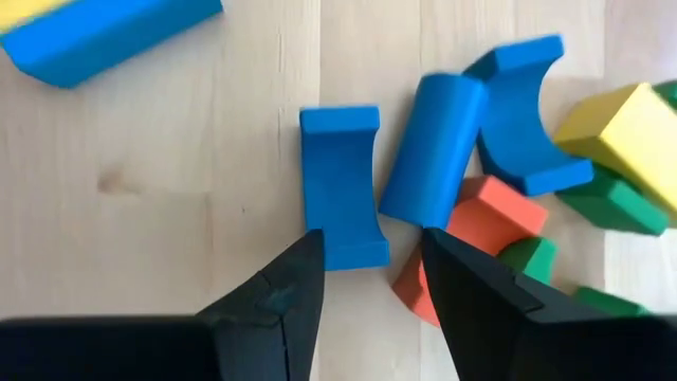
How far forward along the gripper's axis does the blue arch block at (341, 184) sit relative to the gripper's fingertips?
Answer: 0.037 m.
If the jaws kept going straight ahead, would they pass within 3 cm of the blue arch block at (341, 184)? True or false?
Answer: True.
